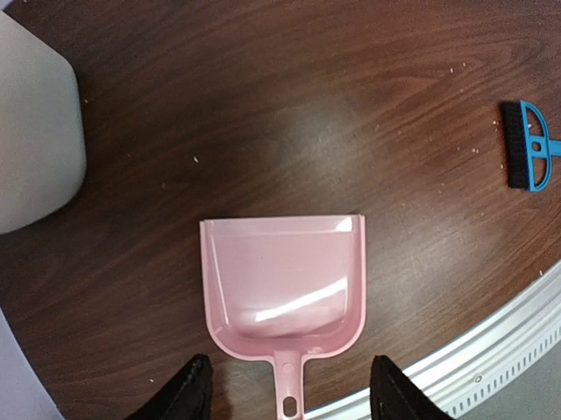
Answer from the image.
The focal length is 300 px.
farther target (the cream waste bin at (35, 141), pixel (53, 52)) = pixel (53, 52)
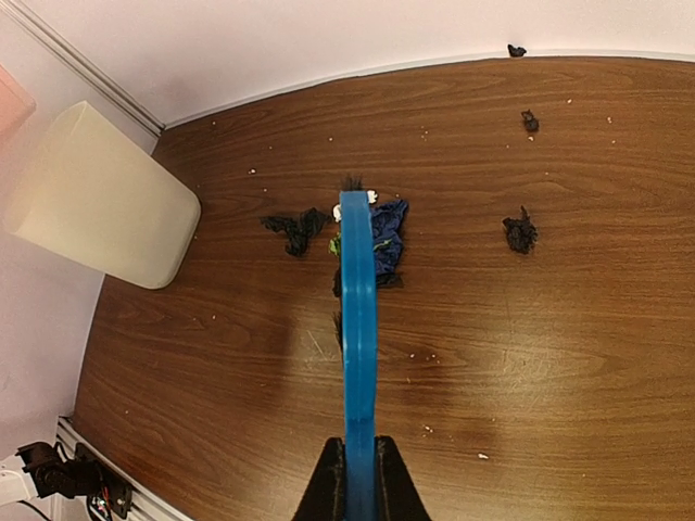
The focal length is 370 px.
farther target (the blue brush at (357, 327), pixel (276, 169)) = pixel (276, 169)
